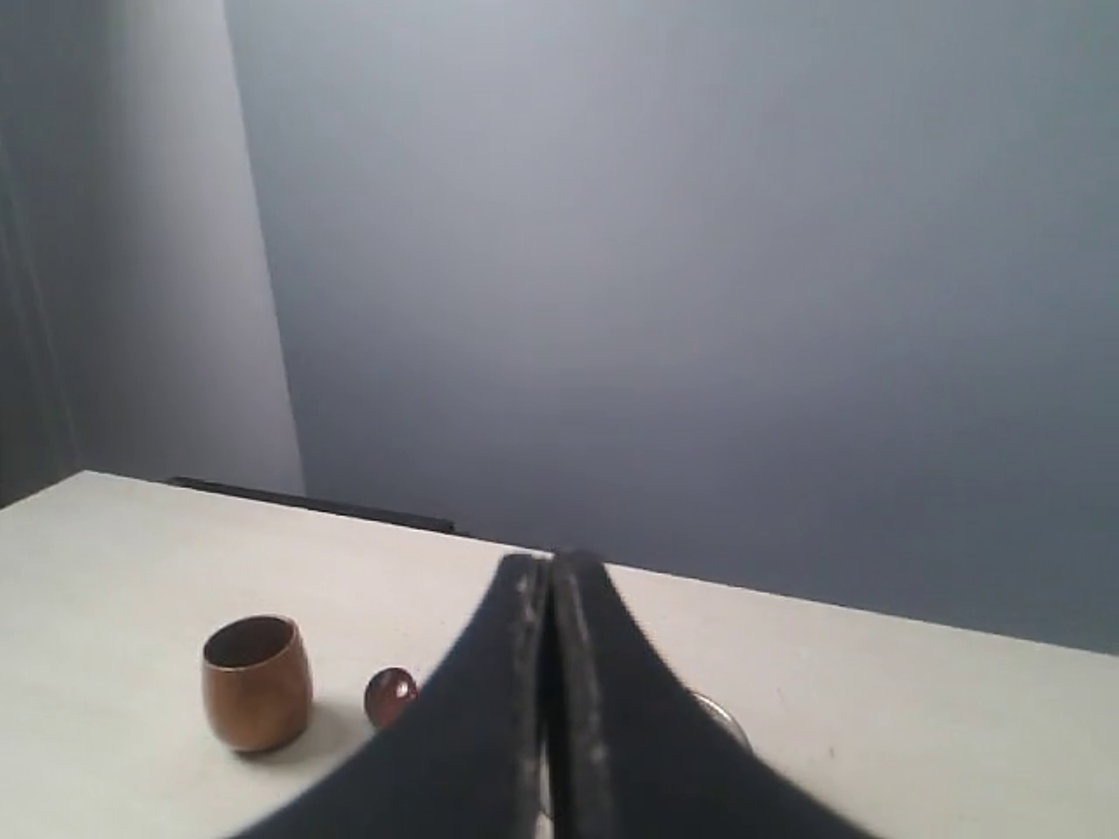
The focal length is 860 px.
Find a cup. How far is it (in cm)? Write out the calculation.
Pixel: (256, 682)
Endpoints: (243, 620), (270, 752)
Size in pixels = √((270 − 243)² + (752 − 620)²) = 135 px
True size ≈ 9.8 cm
Distance = focal length × true size / size in pixels = 860 × 9.8 / 135 = 62.4 cm
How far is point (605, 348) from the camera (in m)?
1.101
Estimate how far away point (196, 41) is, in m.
1.241
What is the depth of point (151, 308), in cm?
150.1
